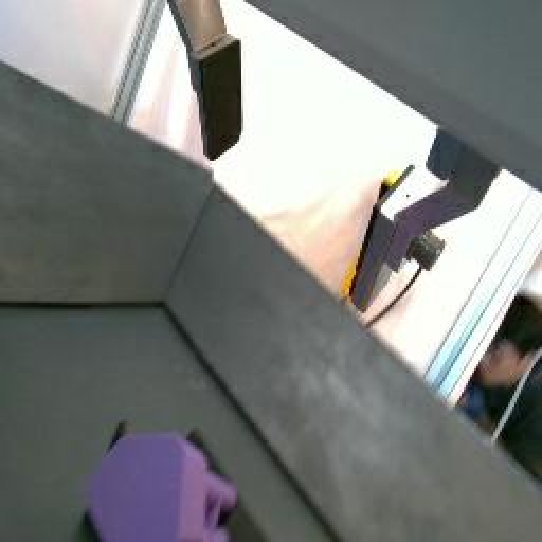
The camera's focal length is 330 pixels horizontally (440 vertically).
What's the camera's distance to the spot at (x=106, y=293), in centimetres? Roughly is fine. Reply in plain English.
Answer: Close to 45 cm.
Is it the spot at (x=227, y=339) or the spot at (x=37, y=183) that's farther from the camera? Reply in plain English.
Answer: The spot at (x=227, y=339) is deeper.
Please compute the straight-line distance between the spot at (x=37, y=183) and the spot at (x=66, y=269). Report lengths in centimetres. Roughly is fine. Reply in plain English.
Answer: It comes to 8 cm.
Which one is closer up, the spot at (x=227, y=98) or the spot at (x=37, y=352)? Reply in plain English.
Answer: The spot at (x=227, y=98), I think.
